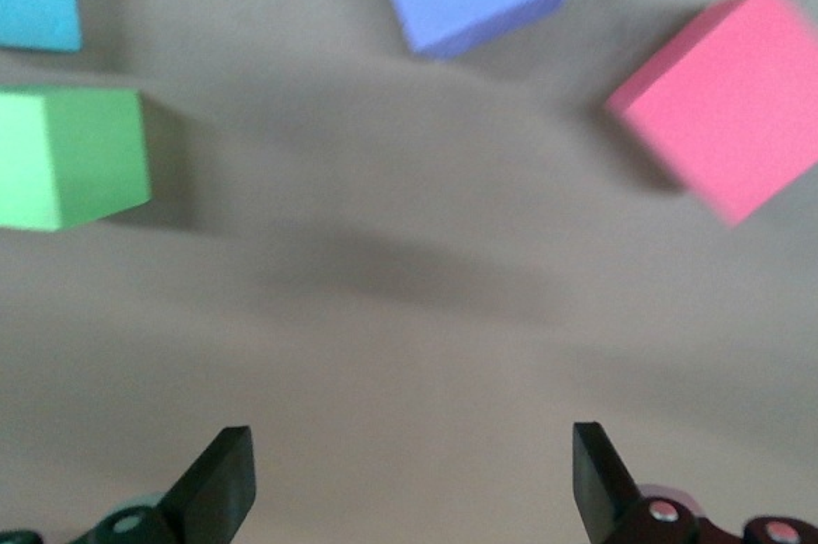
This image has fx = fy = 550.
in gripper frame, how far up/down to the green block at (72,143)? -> Up 3.6 inches.
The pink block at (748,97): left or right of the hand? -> Right.
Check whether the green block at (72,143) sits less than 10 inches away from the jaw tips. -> Yep.
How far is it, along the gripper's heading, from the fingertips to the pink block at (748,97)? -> ~1.1 inches.
